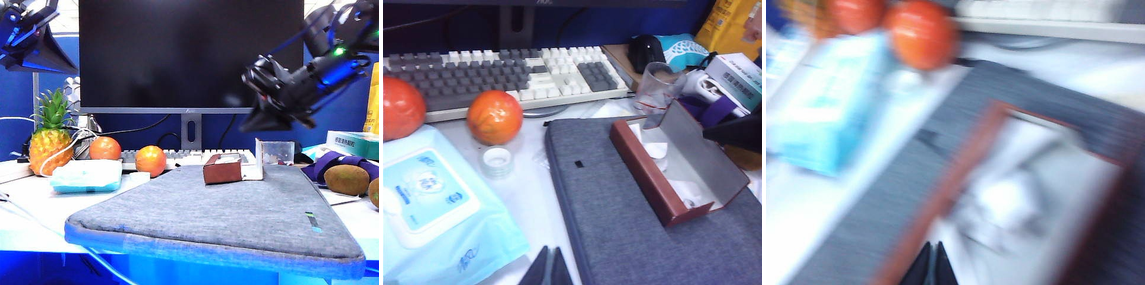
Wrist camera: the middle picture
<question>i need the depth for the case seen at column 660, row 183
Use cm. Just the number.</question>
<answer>33.1</answer>
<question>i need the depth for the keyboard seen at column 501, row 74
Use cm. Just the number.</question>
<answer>46.5</answer>
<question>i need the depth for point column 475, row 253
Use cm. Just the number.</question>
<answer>25.4</answer>
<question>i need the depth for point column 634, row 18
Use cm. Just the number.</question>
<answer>64.8</answer>
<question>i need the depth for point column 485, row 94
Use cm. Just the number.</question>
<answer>36.6</answer>
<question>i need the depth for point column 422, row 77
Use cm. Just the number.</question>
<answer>41.0</answer>
